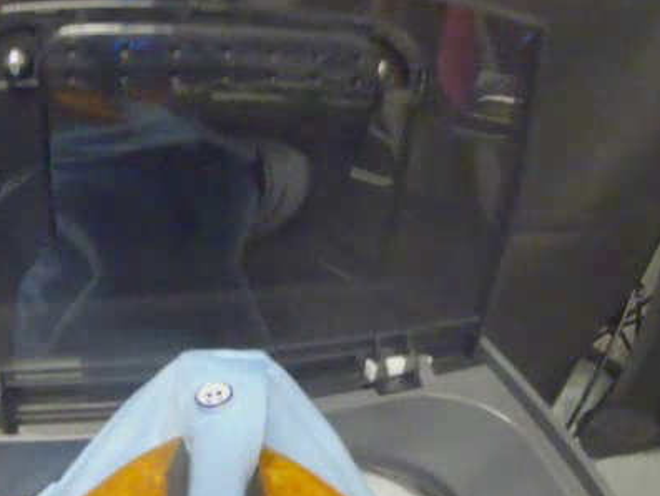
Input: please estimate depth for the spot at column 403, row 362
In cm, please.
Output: 34.0 cm
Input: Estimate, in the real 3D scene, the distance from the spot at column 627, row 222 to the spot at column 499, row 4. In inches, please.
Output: 19.4 in
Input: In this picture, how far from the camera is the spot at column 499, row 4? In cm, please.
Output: 48.4 cm
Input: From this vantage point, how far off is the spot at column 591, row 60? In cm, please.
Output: 58.0 cm
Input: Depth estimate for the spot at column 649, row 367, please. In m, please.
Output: 0.871 m
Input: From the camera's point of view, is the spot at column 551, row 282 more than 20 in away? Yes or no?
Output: yes
